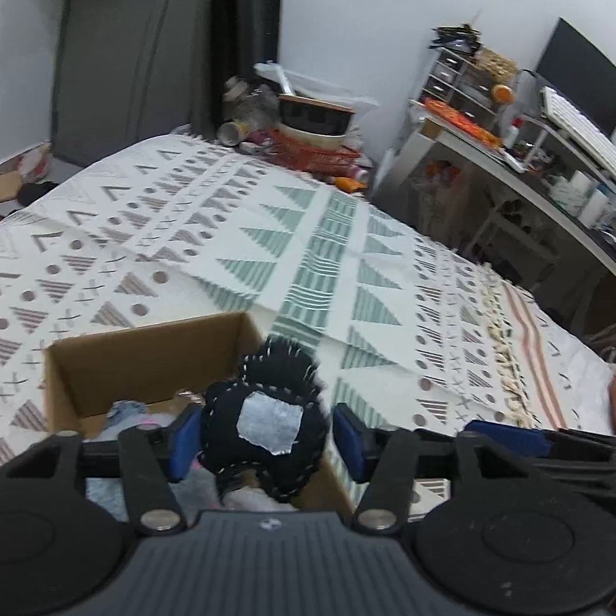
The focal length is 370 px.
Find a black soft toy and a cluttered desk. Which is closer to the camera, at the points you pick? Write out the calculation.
Black soft toy: pixel (268, 429), depth ≈ 13.1 cm
Cluttered desk: pixel (546, 155), depth ≈ 71.3 cm
Depths: 13.1 < 71.3
Closer: black soft toy
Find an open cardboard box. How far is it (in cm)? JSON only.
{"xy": [144, 359], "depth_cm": 26.4}
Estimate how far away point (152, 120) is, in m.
1.19
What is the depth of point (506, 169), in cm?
56.9
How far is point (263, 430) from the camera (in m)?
0.13
